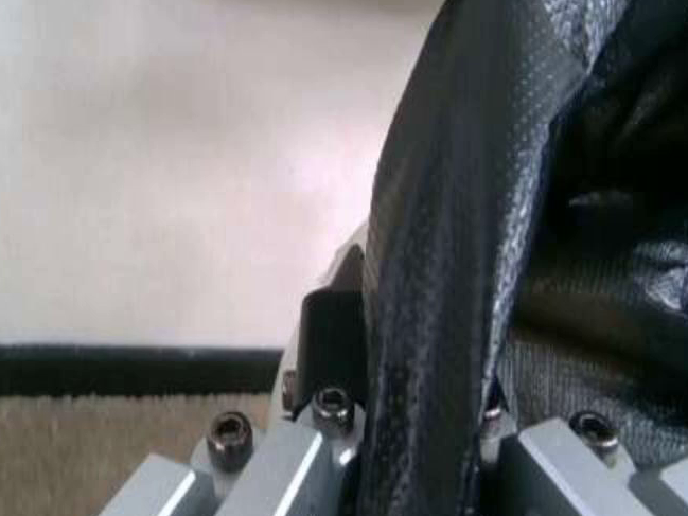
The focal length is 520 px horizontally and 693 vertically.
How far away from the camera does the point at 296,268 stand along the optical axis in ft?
1.640

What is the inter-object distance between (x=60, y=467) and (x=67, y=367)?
66 mm

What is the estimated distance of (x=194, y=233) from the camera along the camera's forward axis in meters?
0.431

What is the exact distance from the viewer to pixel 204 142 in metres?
0.386

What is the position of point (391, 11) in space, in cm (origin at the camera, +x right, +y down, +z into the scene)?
(3.4, -13.4, 37.8)

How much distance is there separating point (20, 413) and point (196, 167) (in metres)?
0.241

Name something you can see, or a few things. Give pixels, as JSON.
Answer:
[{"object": "film", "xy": [455, 309]}]

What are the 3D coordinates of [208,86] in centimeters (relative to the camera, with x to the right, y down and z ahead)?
(-9.5, -9.0, 36.2)

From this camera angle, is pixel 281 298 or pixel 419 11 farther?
pixel 281 298

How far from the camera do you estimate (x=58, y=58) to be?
316 mm

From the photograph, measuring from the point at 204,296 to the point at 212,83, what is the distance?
170mm

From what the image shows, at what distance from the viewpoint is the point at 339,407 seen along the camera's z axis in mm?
104

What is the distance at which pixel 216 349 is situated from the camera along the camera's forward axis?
0.524 meters

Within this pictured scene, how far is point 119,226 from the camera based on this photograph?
401 mm

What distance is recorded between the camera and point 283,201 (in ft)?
1.462

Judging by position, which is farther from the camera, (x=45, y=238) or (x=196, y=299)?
(x=196, y=299)

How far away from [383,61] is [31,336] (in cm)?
34.0

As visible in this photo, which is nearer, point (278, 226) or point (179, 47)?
point (179, 47)
